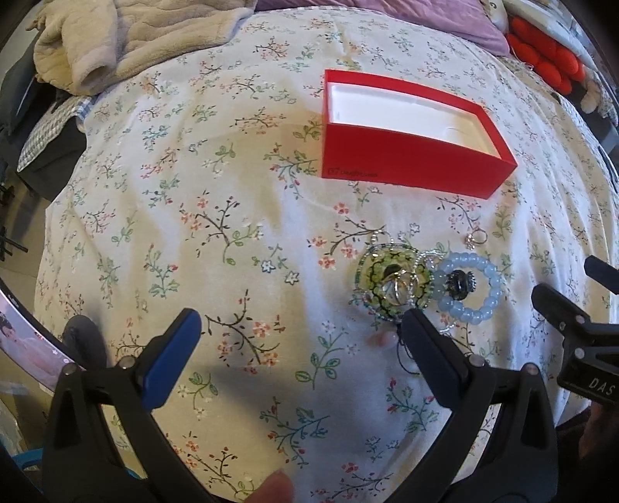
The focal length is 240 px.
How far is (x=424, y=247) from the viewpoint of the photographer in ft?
0.559

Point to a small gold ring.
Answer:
(476, 240)

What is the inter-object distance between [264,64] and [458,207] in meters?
0.320

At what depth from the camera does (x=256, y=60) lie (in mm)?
288

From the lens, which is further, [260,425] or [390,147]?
[390,147]

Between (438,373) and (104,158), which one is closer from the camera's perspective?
(438,373)

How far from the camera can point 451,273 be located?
159 mm

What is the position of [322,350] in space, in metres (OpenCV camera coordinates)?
(0.014, 0.067, 0.139)

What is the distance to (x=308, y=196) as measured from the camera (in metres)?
0.186

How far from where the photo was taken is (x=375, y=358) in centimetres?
13.7

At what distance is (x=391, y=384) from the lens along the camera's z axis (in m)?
0.128

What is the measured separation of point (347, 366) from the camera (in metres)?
0.134

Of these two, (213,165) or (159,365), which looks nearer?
(159,365)

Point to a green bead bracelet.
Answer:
(391, 284)

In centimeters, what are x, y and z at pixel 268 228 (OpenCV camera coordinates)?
(-2.3, -1.2, 17.7)

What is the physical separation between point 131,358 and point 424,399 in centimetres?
17.2

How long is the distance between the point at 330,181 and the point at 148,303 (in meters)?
0.182

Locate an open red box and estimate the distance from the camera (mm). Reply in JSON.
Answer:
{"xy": [409, 170], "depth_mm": 172}

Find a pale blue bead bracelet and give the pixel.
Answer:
(469,291)

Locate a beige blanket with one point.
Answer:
[128, 39]

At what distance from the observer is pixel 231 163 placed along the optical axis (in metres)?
0.204

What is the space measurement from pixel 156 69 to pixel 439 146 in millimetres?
468
